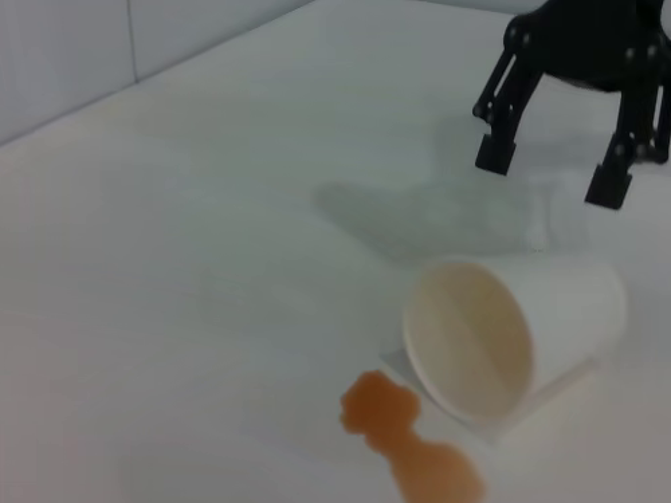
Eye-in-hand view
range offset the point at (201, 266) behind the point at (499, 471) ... 0.12 metres
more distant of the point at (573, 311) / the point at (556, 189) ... the point at (556, 189)
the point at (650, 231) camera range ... 0.51 metres
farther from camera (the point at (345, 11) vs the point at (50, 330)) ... the point at (345, 11)
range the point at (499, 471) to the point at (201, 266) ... 0.20 metres
